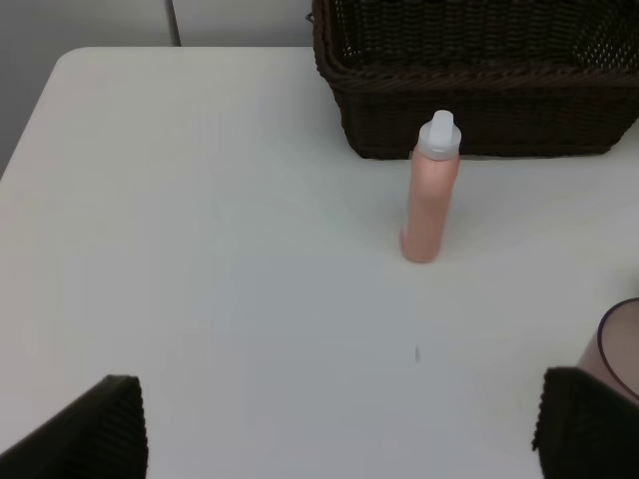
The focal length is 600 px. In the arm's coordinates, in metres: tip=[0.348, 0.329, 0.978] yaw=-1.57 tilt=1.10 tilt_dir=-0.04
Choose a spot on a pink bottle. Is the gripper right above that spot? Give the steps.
Pink bottle: at (431, 191)
Going straight down, the gripper lands: below the picture
Gap right in the picture ≈ 0.085 m
Gap up in the picture ≈ 0.232 m
Picture right, in the arm's axes = (cos(yaw), sin(yaw)) = (cos(-1.57), sin(-1.57)) = (0.001, -1.000)
Picture up, in the arm's axes = (-sin(yaw), cos(yaw)) = (1.000, 0.001)
Move = gap right × picture right + gap up × picture up = 0.085 × (0.001, -1.000) + 0.232 × (1.000, 0.001) = (0.232, -0.085) m
Target = tip + move = (0.348, 0.329) + (0.232, -0.085) = (0.580, 0.244) m
Distance to move = √(0.232² + (-0.085)²) = 0.247 m
Lined up (within 0.02 m)? 0.247 ≥ 0.02, so no
